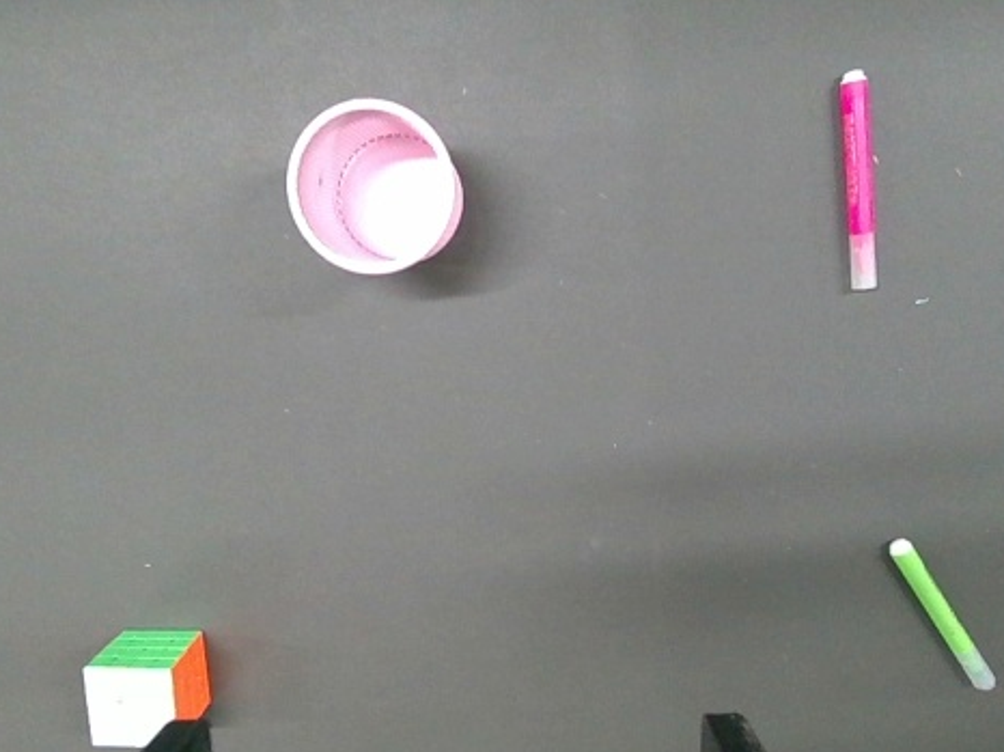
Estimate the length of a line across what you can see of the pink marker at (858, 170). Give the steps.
True size ~ 13.5 cm
Edge pixels: (853, 70), (866, 289)
Size in pixels = sqrt((866 - 853)**2 + (289 - 70)**2) = 219 px
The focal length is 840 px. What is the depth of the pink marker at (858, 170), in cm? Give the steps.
Distance = focal length * true size / size in pixels = 840 * 13.5 / 219 = 51.8 cm
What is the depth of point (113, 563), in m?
0.604
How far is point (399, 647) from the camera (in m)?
0.613
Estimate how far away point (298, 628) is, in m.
0.612
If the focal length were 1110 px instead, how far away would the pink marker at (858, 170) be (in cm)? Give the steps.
Distance = focal length * true size / size in pixels = 1110 * 13.5 / 219 = 68.4 cm
